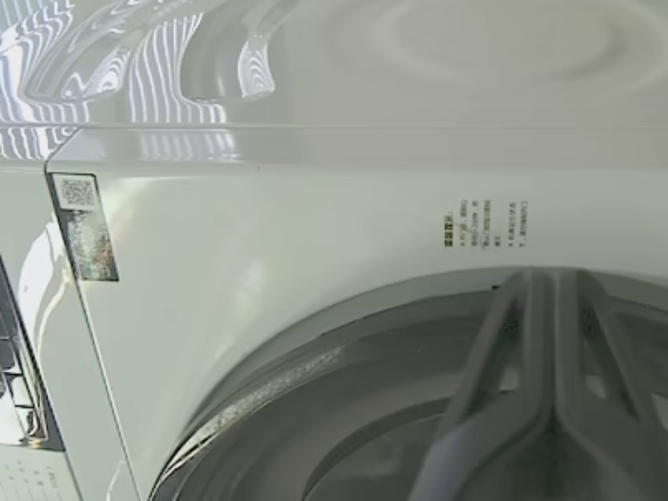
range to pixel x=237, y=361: 50.5 cm
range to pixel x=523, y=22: 59.9 cm
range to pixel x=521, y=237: 43.0 cm
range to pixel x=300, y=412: 47.8 cm
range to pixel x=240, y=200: 44.5 cm
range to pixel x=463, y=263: 44.5 cm
